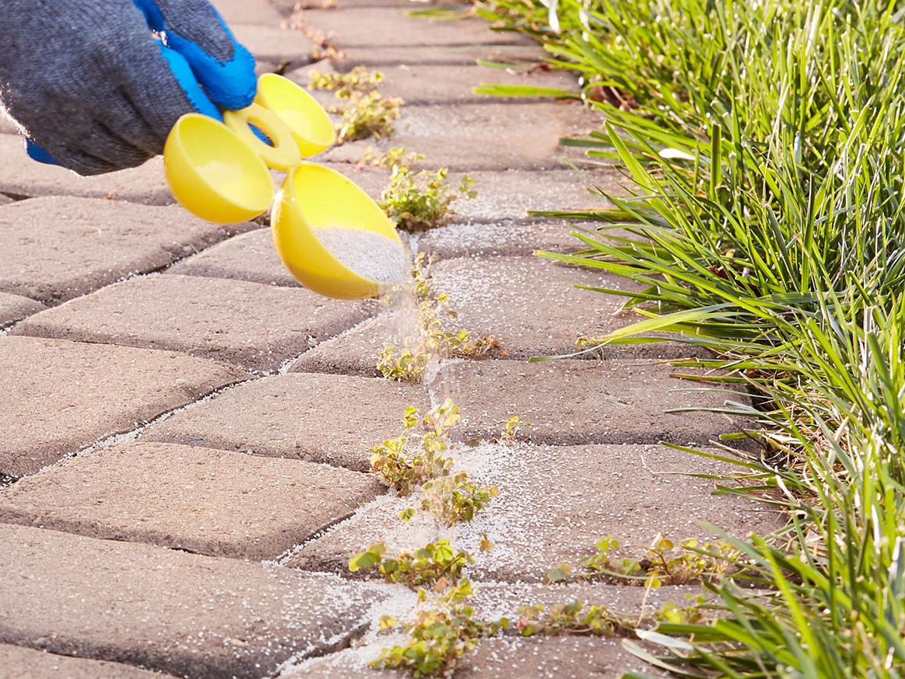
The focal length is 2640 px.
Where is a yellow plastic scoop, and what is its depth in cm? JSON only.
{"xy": [304, 202], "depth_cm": 114.5}
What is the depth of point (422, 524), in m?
1.09
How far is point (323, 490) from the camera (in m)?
1.12
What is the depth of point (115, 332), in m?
1.28
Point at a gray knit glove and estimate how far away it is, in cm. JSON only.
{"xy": [64, 12], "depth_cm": 105.3}
